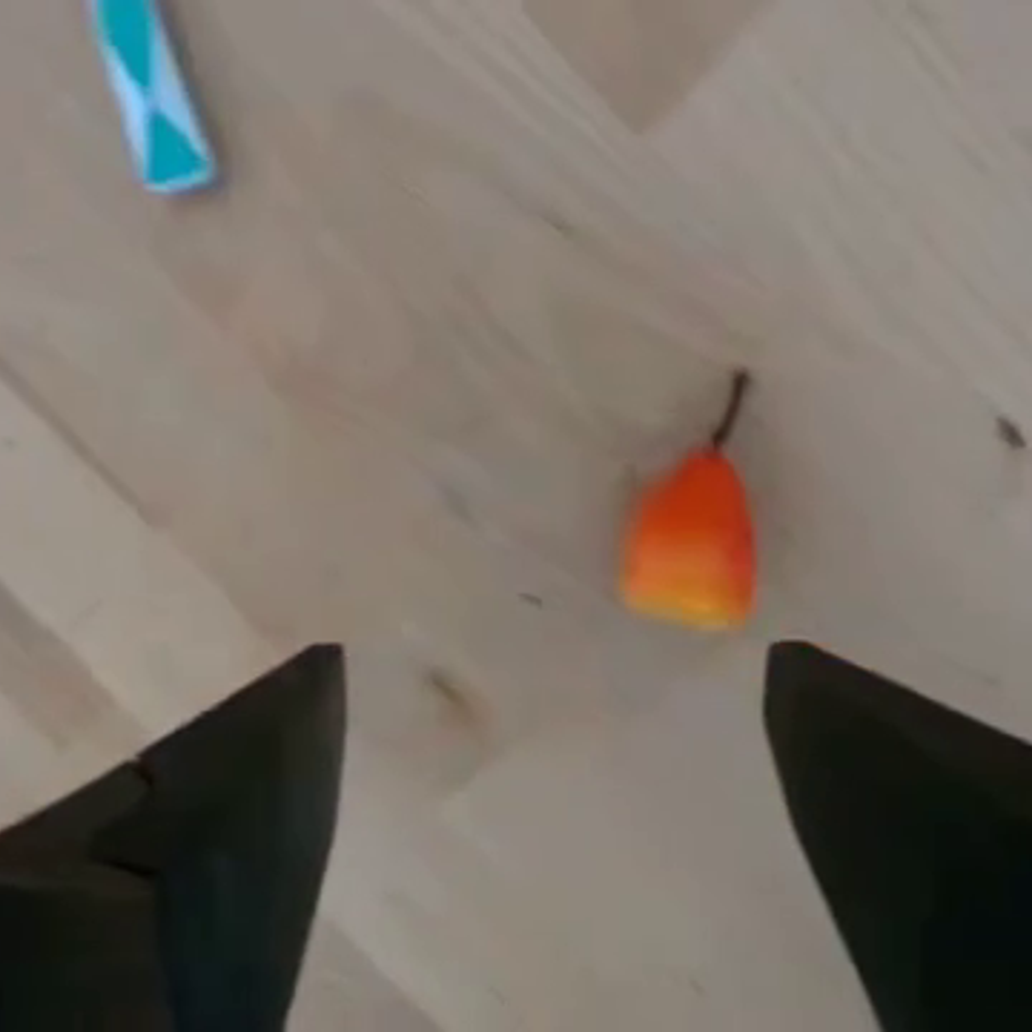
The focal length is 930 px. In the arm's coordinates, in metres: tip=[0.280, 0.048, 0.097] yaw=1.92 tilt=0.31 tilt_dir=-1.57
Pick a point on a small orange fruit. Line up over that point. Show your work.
Small orange fruit: at (689, 546)
Where the gripper would land: (634, 510)
Offset right in the image ≈ 0.012 m
Offset up in the image ≈ -0.003 m
Image right, in the arm's axes = (cos(yaw), sin(yaw)) = (cos(1.92), sin(1.92)) = (-0.342, 0.940)
Image up, in the arm's axes = (-sin(yaw), cos(yaw)) = (-0.940, -0.342)
Move = offset right × image right + offset up × image up = 0.012 × (-0.342, 0.940) + (-0.003) × (-0.940, -0.342) = (-0.001, 0.012) m
Goal = tip + move = (0.280, 0.048) + (-0.001, 0.012) = (0.279, 0.060) m
Distance to move = √((-0.001)² + 0.012²) = 0.012 m
Lined up before the move (within 0.02 m)? 0.012 < 0.02, so yes
